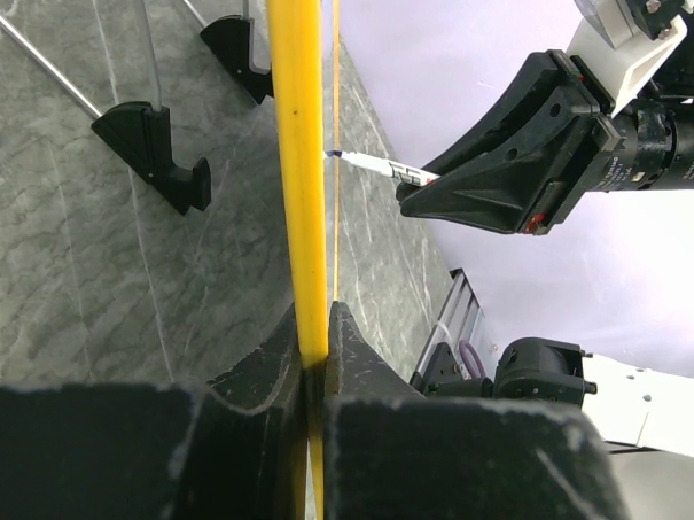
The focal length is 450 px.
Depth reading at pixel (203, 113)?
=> about 12.8 in
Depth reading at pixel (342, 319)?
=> about 4.7 in
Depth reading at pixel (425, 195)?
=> about 11.6 in
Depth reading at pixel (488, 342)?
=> about 27.9 in
